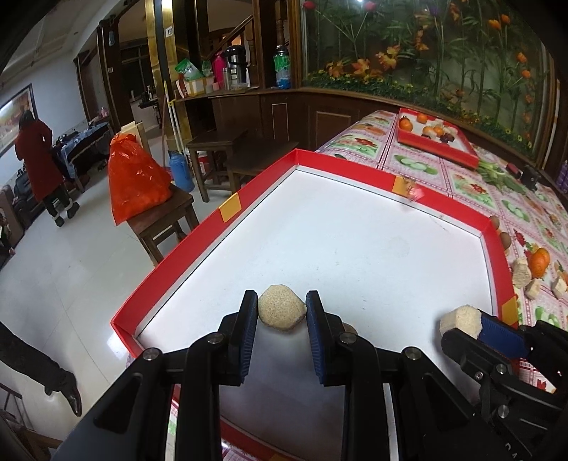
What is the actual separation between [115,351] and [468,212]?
132.4cm

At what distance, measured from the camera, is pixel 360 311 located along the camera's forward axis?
0.447 feet

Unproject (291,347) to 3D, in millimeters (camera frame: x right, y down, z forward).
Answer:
(6, 65, 120)

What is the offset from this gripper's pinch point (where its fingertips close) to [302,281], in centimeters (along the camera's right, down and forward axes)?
(1.5, -0.5, 2.5)

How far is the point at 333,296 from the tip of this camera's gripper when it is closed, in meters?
0.04

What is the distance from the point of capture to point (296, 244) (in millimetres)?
181

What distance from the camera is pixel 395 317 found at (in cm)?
13.0

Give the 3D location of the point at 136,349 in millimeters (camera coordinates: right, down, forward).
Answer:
(-89, 67, 100)

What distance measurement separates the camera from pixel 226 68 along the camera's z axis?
49.62 inches

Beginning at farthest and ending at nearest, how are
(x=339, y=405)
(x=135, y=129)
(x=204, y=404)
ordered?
(x=135, y=129) > (x=339, y=405) > (x=204, y=404)

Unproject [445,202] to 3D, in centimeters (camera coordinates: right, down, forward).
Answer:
(18.4, -4.2, 19.2)

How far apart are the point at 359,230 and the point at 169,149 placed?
2268 mm

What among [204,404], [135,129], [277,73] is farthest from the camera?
[277,73]

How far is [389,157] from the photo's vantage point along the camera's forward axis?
0.33 metres

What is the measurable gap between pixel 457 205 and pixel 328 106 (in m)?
1.27

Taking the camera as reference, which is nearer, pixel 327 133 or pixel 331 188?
pixel 331 188

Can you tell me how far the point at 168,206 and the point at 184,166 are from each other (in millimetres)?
985

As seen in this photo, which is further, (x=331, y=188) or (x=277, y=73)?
(x=277, y=73)

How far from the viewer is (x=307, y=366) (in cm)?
11.1

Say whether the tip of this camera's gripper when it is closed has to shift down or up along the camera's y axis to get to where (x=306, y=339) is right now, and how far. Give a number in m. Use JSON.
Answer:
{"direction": "down", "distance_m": 0.026}

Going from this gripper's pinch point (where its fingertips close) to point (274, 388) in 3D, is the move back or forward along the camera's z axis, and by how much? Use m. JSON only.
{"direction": "back", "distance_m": 0.028}

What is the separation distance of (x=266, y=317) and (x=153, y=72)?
7.789 ft

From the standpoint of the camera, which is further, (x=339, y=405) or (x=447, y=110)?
(x=447, y=110)

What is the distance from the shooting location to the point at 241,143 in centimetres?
124.1

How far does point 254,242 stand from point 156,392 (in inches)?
5.65

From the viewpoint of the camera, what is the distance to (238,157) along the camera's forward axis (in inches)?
40.77

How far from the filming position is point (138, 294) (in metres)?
0.12
